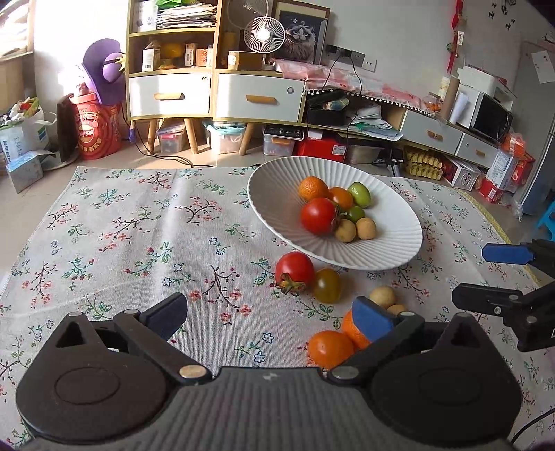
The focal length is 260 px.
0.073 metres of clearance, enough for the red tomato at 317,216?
Yep.
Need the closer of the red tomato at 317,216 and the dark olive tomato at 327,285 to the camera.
Closer: the dark olive tomato
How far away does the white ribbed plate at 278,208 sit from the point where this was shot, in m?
Somewhere near 0.276 metres.
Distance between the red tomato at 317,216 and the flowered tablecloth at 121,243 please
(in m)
0.204 metres
